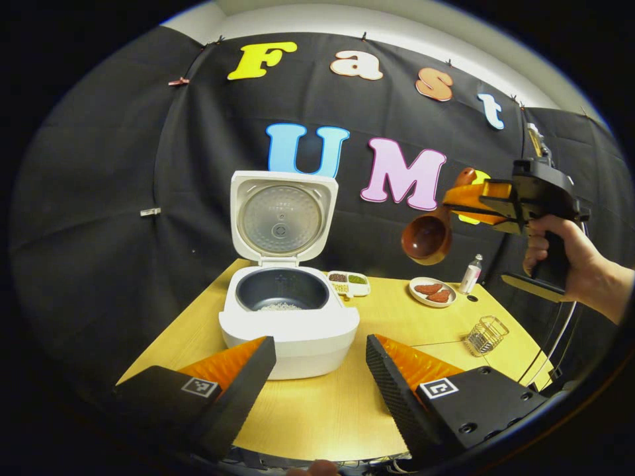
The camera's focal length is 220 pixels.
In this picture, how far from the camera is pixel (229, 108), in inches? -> Approximately 26.6 inches.
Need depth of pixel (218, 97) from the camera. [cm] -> Approximately 64.8 centimetres.
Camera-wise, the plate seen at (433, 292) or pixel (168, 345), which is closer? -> Pixel (168, 345) is nearer the lens.
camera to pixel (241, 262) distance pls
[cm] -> It's about 83.7 centimetres away.
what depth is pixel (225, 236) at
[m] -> The depth is 0.850 metres.
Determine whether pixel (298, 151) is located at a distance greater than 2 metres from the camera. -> no
